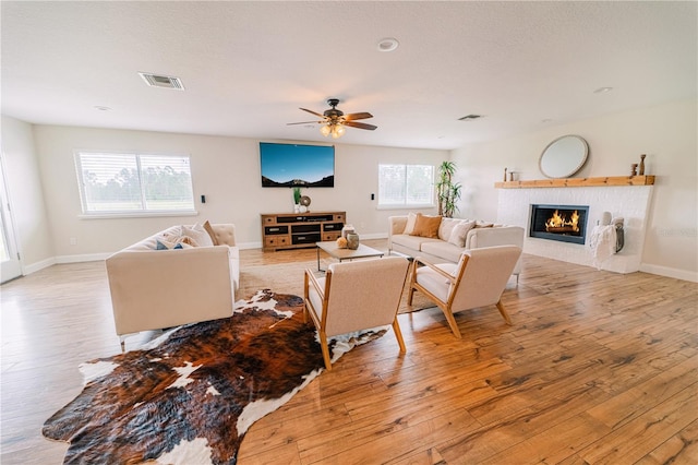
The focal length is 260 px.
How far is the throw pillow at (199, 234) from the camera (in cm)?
310.7
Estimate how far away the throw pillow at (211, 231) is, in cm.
377.3
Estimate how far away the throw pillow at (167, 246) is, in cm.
228.7
